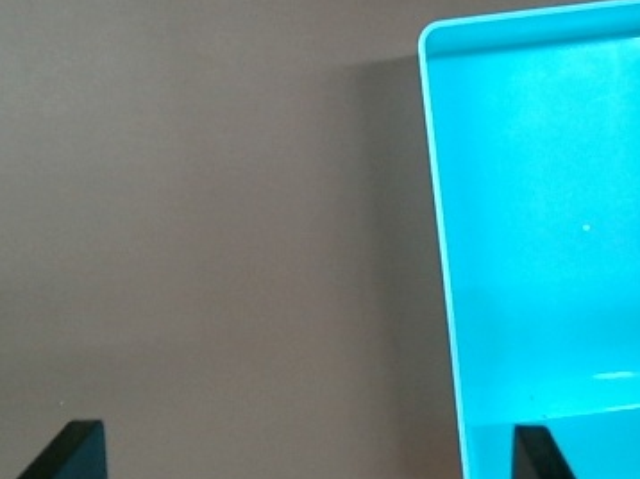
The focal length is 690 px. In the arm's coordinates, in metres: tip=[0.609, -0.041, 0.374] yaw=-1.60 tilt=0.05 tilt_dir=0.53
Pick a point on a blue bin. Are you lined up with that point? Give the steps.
Blue bin: pixel (626, 181)
Going straight down, the gripper lands at: (355, 229)
Error right in the image ~ 0.209 m
Error up in the image ~ 0.035 m
Image right, in the arm's axes = (cos(yaw), sin(yaw)) = (cos(-1.60), sin(-1.60)) = (-0.029, -1.000)
Image up, in the arm's axes = (-sin(yaw), cos(yaw)) = (1.000, -0.029)
Move = error right * image right + error up * image up = 0.209 * (-0.029, -1.000) + 0.035 * (1.000, -0.029) = (0.029, -0.210) m
New position = tip + move = (0.609, -0.041) + (0.029, -0.210) = (0.638, -0.251) m
Length of the move = sqrt(0.029**2 + (-0.210)**2) = 0.212 m
Lined up (within 0.02 m)? 0.212 >= 0.02, so no
